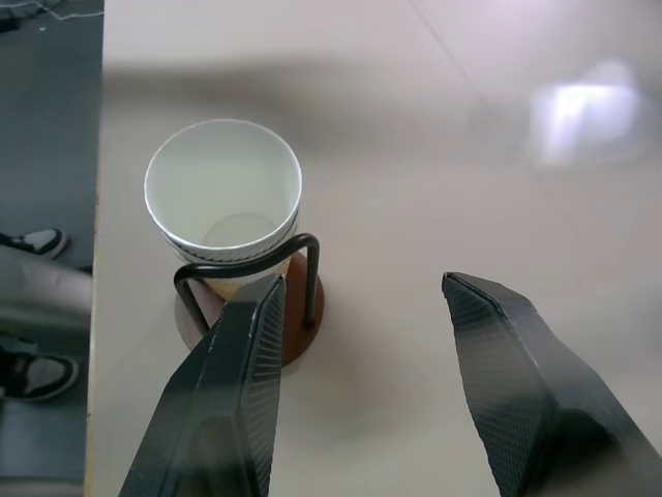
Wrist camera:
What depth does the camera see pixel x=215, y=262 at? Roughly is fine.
18 cm from the camera.
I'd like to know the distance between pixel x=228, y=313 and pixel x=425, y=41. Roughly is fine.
My estimate is 50 cm.
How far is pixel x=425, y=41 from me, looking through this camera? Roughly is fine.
The camera is 48 cm from pixel x=425, y=41.
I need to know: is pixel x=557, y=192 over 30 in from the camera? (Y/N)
N
